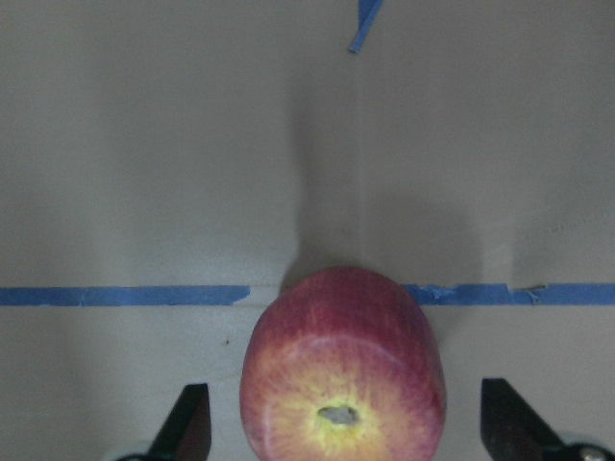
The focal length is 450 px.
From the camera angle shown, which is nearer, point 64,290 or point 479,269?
point 479,269

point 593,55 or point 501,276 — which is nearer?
point 593,55

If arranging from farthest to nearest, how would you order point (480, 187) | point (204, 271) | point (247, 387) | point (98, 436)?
point (98, 436), point (204, 271), point (480, 187), point (247, 387)

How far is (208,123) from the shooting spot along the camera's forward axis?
17.9 cm

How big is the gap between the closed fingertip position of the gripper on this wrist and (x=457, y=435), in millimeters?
85

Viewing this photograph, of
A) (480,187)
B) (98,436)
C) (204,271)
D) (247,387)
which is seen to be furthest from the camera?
(98,436)

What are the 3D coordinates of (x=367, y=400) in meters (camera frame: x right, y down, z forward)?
(0.018, 0.052, 0.136)

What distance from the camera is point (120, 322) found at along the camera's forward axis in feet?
0.70

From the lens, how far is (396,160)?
6.87 inches

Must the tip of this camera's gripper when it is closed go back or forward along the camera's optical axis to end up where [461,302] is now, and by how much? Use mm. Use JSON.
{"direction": "forward", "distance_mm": 28}

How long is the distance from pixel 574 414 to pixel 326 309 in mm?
136

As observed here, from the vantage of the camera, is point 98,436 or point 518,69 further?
point 98,436

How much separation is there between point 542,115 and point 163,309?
0.584 ft

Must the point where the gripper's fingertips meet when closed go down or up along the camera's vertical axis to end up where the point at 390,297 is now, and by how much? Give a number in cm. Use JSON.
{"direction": "up", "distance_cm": 3.4}

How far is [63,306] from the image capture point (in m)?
0.21

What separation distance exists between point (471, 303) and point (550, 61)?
9.7 centimetres

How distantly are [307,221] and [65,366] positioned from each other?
0.485 feet

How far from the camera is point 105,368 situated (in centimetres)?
22.3

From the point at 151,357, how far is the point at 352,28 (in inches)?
6.81

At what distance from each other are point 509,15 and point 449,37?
0.02 meters

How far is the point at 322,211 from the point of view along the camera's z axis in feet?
0.60

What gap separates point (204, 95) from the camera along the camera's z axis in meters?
0.18

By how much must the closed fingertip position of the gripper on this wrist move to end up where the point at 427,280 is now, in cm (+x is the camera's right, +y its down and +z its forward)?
(3.8, -3.6, 2.7)

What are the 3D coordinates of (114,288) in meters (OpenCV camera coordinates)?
(-0.091, 0.027, 0.208)

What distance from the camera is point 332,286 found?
0.16 metres

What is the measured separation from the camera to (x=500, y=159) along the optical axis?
6.67 inches

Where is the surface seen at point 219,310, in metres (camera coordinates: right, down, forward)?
(-0.041, 0.037, 0.205)
